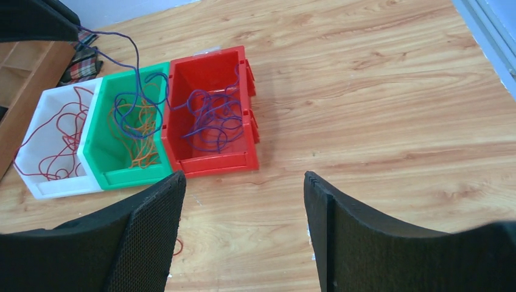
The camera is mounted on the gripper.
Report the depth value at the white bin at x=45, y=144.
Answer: roughly 42.2cm
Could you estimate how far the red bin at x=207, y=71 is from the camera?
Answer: roughly 42.0cm
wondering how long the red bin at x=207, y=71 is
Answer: roughly 18.2cm
